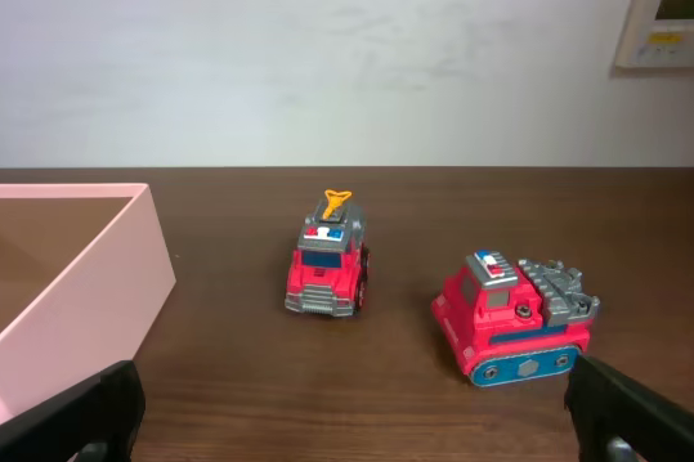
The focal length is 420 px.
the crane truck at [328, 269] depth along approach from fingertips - 21.7 centimetres
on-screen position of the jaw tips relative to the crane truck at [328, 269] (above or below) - below
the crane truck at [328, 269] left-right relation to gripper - left
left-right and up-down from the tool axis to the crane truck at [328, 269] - 1.3 centimetres left, 9.5 centimetres down
